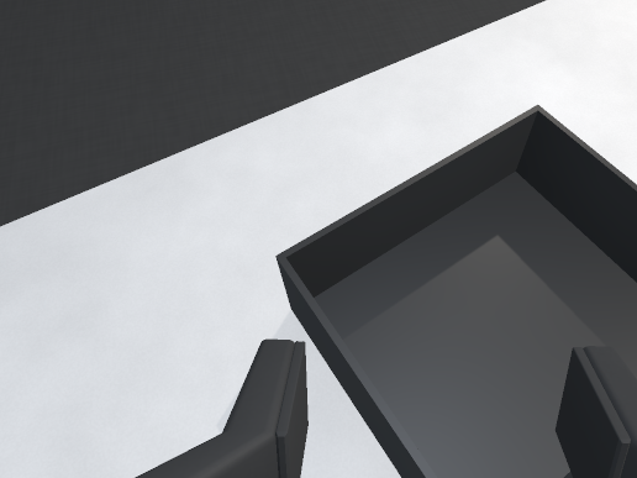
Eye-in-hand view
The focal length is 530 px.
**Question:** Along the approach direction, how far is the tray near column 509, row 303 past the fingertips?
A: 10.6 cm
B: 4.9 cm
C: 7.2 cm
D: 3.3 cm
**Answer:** C: 7.2 cm

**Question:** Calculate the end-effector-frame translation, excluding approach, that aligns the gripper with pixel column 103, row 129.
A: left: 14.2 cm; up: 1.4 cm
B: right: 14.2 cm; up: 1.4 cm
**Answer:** A: left: 14.2 cm; up: 1.4 cm

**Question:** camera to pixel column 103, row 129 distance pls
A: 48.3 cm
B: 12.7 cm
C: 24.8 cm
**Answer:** C: 24.8 cm

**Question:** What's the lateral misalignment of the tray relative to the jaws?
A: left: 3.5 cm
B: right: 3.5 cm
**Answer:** B: right: 3.5 cm

